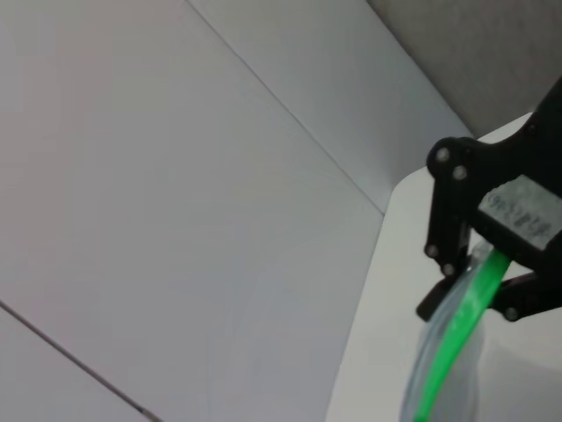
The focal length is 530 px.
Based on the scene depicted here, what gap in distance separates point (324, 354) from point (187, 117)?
0.26 m

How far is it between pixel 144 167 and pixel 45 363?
175 mm

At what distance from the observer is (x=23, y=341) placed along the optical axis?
0.35 m

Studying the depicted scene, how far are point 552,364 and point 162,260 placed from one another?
0.29 metres

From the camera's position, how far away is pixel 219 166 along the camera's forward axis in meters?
0.51

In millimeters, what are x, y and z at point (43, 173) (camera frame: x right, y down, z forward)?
(-170, -29, 397)

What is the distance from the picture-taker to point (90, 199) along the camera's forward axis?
0.41m

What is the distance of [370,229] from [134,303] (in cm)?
32.8

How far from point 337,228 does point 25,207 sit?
333mm

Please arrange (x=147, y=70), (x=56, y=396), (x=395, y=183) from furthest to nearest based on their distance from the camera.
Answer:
(x=395, y=183) > (x=147, y=70) > (x=56, y=396)

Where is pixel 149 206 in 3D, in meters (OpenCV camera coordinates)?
(-0.104, -0.006, 0.445)

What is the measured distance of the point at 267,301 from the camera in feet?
1.63

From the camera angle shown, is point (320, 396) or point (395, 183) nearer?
point (320, 396)

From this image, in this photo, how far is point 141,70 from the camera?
19.30 inches

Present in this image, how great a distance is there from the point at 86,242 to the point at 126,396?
4.51 inches

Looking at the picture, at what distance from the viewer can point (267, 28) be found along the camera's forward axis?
0.63 metres

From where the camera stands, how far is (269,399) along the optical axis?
46.1 cm

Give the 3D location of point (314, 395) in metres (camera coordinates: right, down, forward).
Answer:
(0.037, 0.168, 0.497)

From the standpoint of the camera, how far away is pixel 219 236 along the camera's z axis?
1.583ft

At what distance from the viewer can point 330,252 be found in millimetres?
581

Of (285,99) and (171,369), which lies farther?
(285,99)

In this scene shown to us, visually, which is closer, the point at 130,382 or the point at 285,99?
the point at 130,382

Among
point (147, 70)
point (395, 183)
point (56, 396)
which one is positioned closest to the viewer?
point (56, 396)
